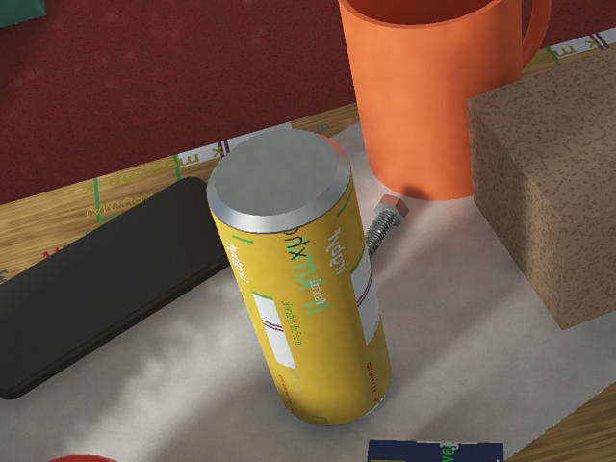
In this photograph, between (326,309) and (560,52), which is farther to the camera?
(560,52)

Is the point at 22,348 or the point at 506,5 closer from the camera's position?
the point at 506,5

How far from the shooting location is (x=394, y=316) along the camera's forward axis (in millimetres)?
438

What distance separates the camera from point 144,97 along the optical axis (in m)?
1.840

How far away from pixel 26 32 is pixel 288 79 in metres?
0.709

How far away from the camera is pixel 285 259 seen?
1.042 feet

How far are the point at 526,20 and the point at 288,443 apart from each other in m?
1.538

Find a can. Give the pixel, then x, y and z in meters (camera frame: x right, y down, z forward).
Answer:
(304,271), at (-0.001, 0.015, 0.324)

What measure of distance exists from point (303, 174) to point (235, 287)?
0.163m

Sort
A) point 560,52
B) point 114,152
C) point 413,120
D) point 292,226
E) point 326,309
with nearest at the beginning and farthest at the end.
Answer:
point 292,226
point 326,309
point 413,120
point 560,52
point 114,152

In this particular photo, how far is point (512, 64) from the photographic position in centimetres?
44.3

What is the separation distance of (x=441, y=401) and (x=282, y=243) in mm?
132

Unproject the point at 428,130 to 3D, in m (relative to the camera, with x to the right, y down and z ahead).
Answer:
(0.060, -0.050, 0.450)

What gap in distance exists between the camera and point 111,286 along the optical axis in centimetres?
47.5

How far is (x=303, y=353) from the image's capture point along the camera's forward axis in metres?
0.359

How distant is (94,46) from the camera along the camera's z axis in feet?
6.587

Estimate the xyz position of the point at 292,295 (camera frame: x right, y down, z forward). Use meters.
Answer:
(-0.006, 0.023, 0.332)

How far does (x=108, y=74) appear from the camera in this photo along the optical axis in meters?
1.922
